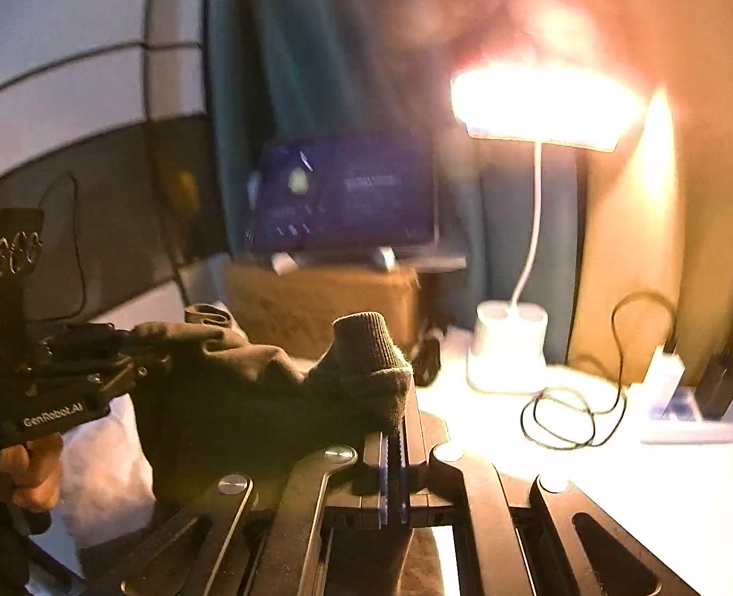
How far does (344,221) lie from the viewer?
396 millimetres

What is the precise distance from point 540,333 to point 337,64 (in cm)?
47.0

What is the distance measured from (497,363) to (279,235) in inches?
12.56

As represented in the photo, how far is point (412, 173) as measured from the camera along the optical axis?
38.2 cm

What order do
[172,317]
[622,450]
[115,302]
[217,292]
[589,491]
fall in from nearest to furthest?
[589,491] → [622,450] → [115,302] → [172,317] → [217,292]

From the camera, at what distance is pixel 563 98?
20.1 centimetres

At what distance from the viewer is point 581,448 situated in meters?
0.260

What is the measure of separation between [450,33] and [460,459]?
383 mm

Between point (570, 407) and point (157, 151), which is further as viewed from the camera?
point (157, 151)

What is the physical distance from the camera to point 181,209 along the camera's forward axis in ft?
1.414

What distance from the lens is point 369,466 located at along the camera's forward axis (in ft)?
0.234

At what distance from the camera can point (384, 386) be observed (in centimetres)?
9.0

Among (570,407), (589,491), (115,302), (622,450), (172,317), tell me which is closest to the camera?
(589,491)

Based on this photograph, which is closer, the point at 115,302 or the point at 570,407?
the point at 570,407

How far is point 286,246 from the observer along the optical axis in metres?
0.413

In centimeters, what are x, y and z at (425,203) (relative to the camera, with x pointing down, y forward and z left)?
(-10.9, 37.3, -6.7)

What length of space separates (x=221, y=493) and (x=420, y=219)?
0.352m

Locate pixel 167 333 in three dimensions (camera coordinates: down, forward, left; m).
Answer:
(0.019, 0.159, 0.109)

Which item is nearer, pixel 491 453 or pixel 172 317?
pixel 491 453

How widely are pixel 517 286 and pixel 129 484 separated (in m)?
0.476

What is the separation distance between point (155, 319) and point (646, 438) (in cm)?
64.2

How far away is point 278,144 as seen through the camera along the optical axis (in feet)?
1.443

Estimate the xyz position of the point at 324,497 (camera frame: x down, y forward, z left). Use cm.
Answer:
(4.1, 6.0, 0.9)
